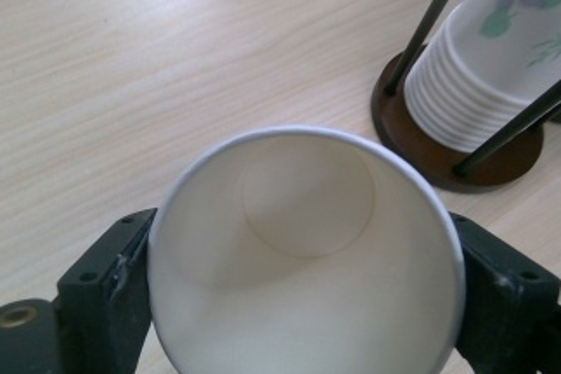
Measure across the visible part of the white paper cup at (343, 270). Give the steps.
Physical span ≈ 6.7 cm
Endpoints: (149, 270), (463, 270)
Span in the image = 463 - 149 = 314 px
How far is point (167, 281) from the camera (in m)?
0.089
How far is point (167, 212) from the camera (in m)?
0.082
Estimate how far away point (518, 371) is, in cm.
6.9
